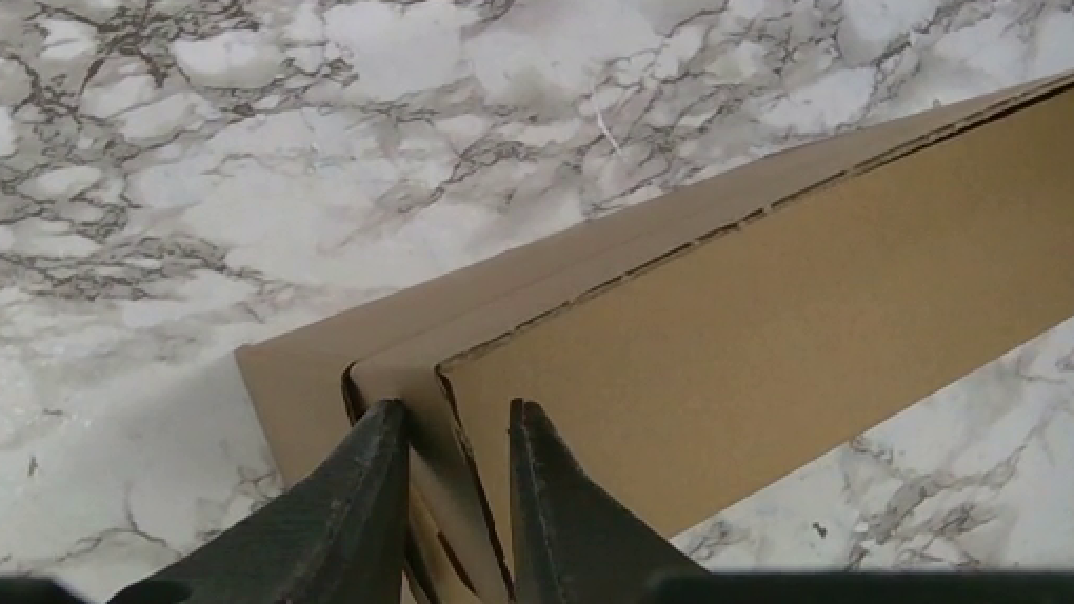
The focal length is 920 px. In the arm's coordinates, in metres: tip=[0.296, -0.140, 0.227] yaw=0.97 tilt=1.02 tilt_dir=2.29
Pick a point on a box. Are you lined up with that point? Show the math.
Box: pixel (740, 318)
Spot straight below the gripper: (436, 416)
Gap right in the picture ≈ 0.070 m
Gap up in the picture ≈ 0.019 m
Picture right, in the arm's axes = (cos(yaw), sin(yaw)) = (cos(0.97), sin(0.97)) = (0.565, 0.825)
Picture up, in the arm's axes = (-sin(yaw), cos(yaw)) = (-0.825, 0.565)
Move = gap right × picture right + gap up × picture up = 0.070 × (0.565, 0.825) + 0.019 × (-0.825, 0.565) = (0.024, 0.068) m
New position = tip + move = (0.296, -0.140) + (0.024, 0.068) = (0.320, -0.072) m
Length of the move = √(0.024² + 0.068²) = 0.072 m
Lined up (within 0.02 m)? 0.072 ≥ 0.02, so no
